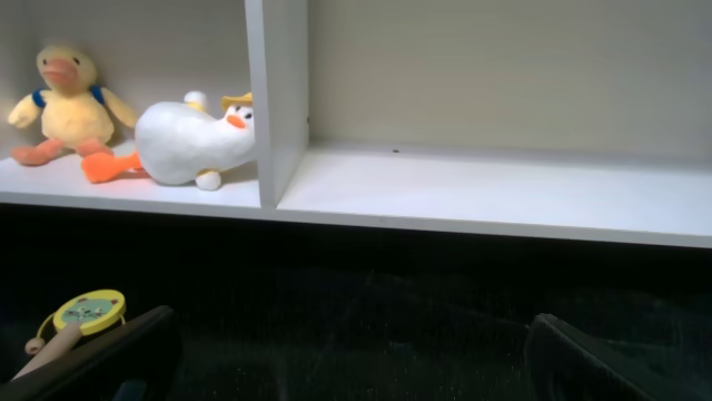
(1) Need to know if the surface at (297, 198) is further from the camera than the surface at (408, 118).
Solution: No
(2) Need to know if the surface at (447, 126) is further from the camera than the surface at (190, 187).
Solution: Yes
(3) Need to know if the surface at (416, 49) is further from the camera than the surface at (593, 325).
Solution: Yes
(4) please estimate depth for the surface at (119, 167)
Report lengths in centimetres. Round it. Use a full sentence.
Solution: The depth of the surface at (119, 167) is 34cm.
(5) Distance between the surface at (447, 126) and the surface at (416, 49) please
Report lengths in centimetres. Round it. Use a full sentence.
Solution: Taking depth into account, the surface at (447, 126) and the surface at (416, 49) are 10cm apart.
